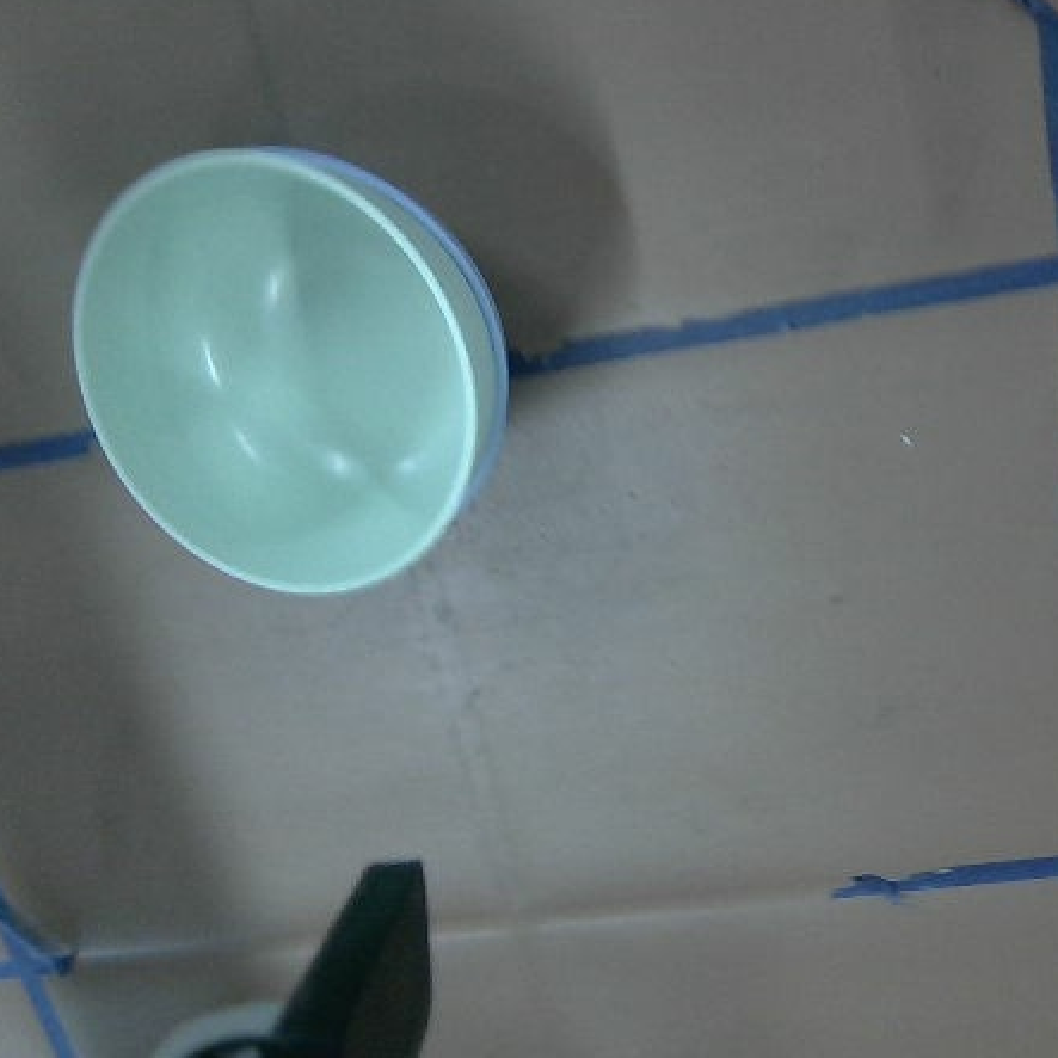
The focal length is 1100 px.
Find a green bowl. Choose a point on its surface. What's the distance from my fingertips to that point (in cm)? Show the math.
Where the fingertips would meet: pixel (760, 892), depth: about 16.0 cm
Green bowl: pixel (285, 335), depth: about 38.6 cm
Ahead = object depth - fingertip depth = 38.6 - 16.0 = 22.6 cm
Right of the fingertips: about -15.1 cm
Down from the fingertips: about -11.0 cm
Distance = sqrt(ahead^2 + right^2 + down^2) = sqrt(22.6^2 + (-15.1)^2 + (-11.0)^2) = 29.3 cm
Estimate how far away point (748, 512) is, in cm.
40.1
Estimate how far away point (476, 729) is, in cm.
44.2
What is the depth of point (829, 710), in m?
0.425
